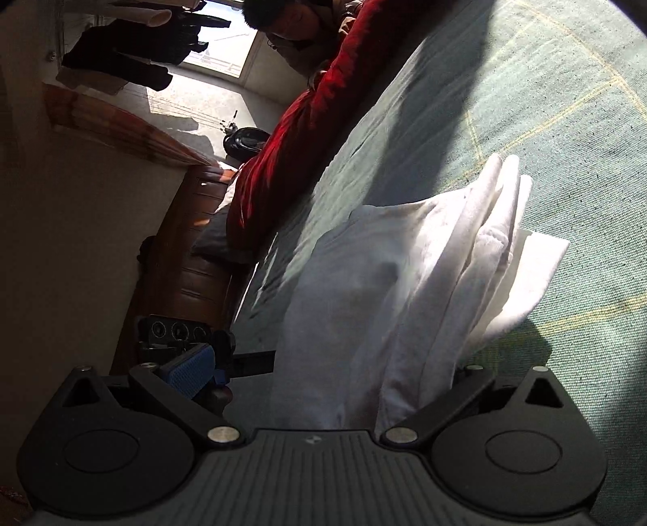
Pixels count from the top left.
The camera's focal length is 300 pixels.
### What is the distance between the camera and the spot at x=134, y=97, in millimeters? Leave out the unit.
1774

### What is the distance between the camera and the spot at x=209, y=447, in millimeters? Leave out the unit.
54

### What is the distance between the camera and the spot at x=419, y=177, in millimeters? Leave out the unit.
307

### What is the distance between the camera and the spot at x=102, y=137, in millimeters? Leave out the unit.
1509

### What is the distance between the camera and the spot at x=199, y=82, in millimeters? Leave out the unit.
2131

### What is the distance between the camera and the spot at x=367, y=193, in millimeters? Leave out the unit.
434

